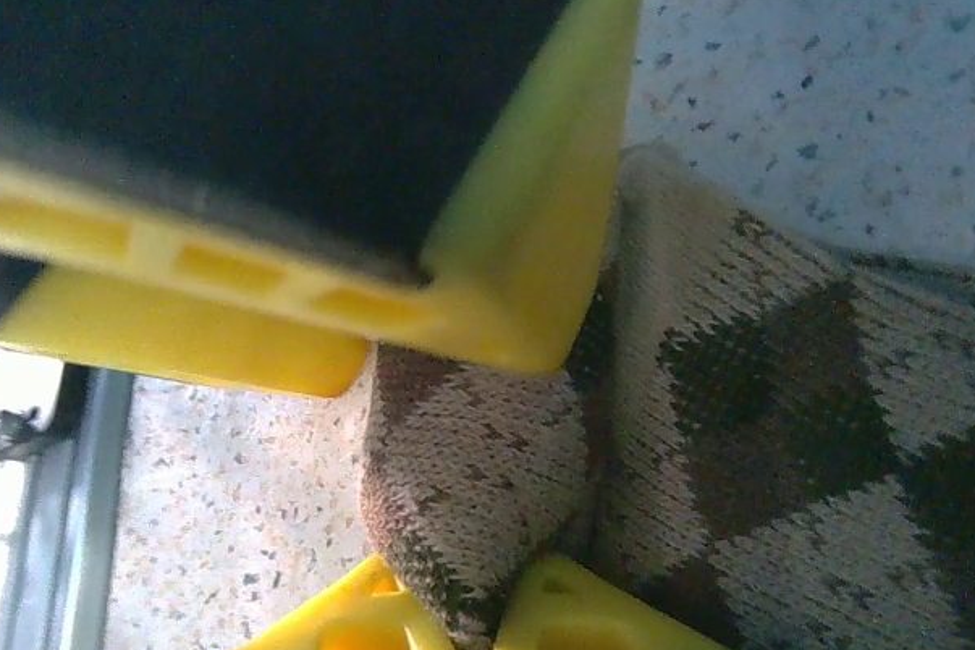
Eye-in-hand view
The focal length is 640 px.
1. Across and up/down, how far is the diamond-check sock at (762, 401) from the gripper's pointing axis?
It's 41 millimetres right and 26 millimetres up.
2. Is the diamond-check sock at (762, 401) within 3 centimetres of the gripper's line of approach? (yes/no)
no
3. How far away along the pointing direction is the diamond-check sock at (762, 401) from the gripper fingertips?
It's 12 millimetres.
